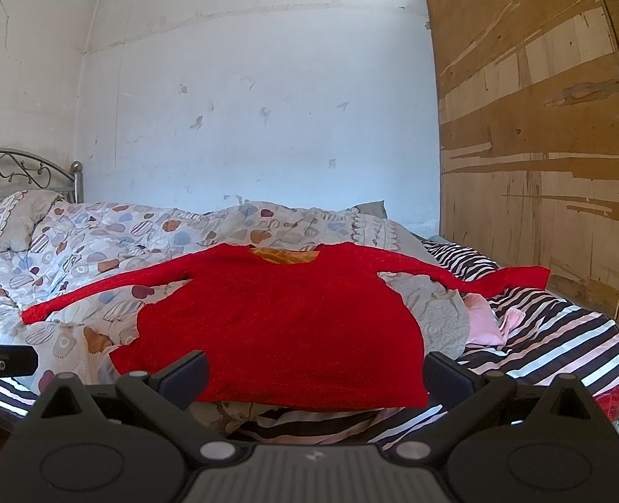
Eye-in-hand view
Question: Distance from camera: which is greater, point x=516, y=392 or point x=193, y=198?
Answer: Point x=193, y=198.

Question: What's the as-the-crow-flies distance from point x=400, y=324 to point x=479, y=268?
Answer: Around 49.5 cm.

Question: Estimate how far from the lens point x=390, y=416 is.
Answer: Around 33.5 cm.

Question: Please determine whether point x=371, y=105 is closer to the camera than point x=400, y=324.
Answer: No.

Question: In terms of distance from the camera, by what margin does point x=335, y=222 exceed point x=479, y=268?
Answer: Around 30.6 cm.

